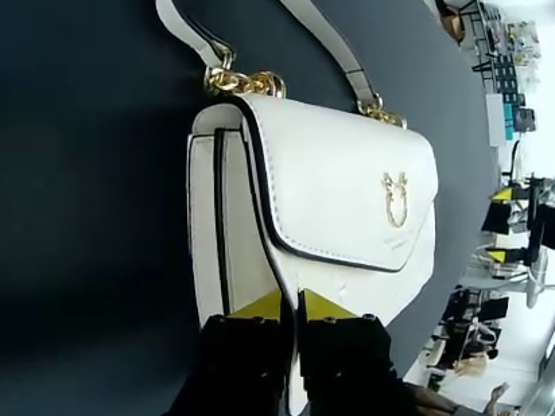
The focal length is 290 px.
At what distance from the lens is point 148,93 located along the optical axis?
0.117 meters

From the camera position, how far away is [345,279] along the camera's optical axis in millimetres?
138

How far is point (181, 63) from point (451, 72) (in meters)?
0.683

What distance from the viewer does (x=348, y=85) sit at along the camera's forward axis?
227 mm

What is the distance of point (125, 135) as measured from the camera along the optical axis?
0.113 meters

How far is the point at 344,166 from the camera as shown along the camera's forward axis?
12.5cm

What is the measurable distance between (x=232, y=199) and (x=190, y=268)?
5.0 centimetres

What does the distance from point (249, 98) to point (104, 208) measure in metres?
0.078

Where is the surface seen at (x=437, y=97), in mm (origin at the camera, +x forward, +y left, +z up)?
(427, -286, 196)

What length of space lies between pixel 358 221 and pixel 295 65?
4.71 inches

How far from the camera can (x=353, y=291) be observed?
0.145 metres

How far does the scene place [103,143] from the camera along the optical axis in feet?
0.347

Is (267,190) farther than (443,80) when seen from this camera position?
No

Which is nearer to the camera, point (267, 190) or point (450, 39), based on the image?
point (267, 190)

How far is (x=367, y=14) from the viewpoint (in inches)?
9.80

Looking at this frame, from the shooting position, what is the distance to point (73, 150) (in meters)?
0.097

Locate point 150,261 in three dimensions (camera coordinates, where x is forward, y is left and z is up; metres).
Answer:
(0.126, 0.061, -0.026)

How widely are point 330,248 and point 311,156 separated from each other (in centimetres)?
3.9

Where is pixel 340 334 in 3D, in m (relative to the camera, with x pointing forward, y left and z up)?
(0.082, -0.019, -0.040)

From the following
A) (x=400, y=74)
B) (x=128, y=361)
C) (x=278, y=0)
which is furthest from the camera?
(x=400, y=74)

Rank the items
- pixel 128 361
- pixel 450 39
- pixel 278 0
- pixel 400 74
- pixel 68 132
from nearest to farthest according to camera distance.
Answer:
pixel 68 132
pixel 128 361
pixel 278 0
pixel 400 74
pixel 450 39
